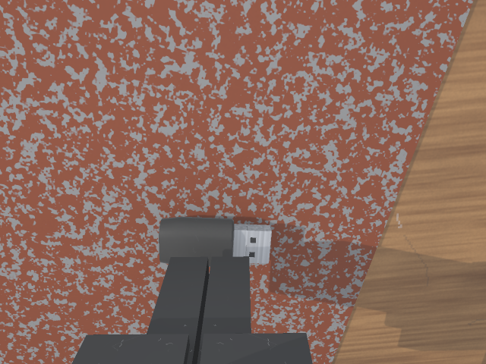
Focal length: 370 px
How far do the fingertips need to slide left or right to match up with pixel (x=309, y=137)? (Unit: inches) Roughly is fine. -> 1 in right
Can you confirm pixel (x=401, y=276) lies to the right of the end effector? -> Yes
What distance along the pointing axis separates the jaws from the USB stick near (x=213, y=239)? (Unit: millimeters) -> 8 mm
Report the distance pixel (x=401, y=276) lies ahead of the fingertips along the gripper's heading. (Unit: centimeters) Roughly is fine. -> 2 cm
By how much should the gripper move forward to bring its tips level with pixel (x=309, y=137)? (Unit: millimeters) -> 20 mm
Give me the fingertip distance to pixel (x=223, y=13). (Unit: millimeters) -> 77 mm
